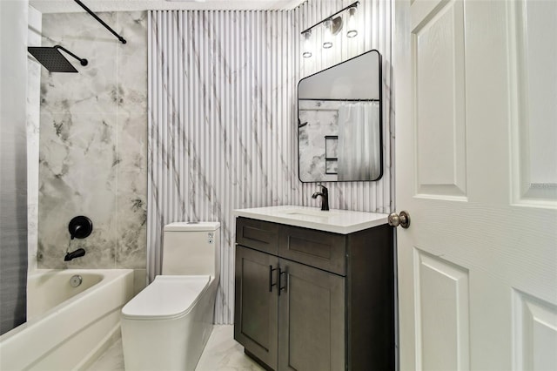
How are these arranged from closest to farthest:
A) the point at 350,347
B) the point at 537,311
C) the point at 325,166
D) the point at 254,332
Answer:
1. the point at 537,311
2. the point at 350,347
3. the point at 254,332
4. the point at 325,166

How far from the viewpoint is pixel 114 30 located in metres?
2.12

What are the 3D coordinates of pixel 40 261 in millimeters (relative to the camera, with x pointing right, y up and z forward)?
(-1958, -626, 2082)

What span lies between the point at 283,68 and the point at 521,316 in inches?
80.5

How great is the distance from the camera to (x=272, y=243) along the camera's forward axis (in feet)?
4.82

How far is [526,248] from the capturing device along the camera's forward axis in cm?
49

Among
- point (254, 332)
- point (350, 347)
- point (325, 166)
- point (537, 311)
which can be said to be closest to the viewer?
point (537, 311)

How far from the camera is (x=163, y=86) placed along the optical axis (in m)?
2.12

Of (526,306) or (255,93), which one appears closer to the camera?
(526,306)

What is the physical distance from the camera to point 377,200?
159 centimetres

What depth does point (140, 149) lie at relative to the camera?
7.00 feet

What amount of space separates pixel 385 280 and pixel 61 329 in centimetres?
176

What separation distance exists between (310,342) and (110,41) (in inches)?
106

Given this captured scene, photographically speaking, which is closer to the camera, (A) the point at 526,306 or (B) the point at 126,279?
(A) the point at 526,306

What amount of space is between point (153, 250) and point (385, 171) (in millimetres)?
1898

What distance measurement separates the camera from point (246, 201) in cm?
212

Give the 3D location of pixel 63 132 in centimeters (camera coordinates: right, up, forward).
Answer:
(-179, 44, 211)

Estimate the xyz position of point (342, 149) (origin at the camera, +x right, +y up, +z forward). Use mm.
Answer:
(451, 255, 1786)

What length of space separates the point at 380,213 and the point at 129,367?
1.63 m

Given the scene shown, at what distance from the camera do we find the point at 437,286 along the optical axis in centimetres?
76

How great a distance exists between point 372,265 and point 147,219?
179cm

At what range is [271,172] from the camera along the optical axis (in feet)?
6.93

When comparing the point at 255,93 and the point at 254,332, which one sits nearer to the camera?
the point at 254,332
